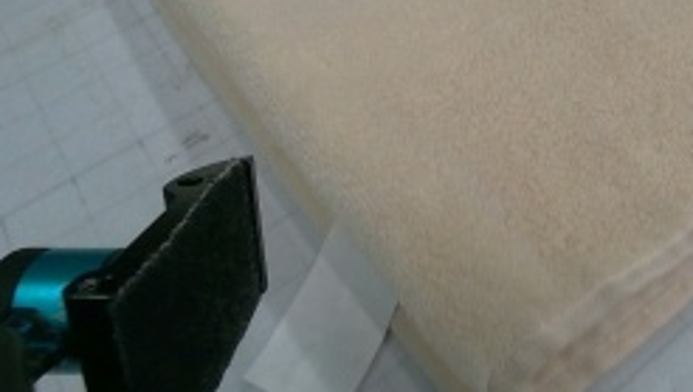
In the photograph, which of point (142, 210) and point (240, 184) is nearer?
point (240, 184)

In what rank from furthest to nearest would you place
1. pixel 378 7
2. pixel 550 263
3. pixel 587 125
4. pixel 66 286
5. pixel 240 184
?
pixel 378 7 > pixel 587 125 > pixel 550 263 > pixel 240 184 > pixel 66 286

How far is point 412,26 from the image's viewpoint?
188 mm

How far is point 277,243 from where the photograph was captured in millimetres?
187

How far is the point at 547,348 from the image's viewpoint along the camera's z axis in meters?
0.125

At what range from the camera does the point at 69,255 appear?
0.270ft

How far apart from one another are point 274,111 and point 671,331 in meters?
0.123

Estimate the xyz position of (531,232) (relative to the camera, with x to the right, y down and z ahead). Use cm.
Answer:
(4.4, 0.9, 14.0)

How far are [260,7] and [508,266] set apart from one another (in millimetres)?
119

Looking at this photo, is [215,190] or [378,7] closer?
[215,190]

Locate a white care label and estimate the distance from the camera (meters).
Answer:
(322, 342), 0.167 meters

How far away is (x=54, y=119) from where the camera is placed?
9.15 inches

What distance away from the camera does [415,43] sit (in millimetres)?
183

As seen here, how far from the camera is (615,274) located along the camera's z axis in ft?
0.428

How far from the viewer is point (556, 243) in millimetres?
138

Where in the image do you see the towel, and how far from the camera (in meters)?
(519, 40), 0.178 meters

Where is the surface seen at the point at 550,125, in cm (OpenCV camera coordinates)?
(5.5, -1.9, 15.9)

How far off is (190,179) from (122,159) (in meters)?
0.130

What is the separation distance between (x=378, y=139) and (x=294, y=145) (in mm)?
24
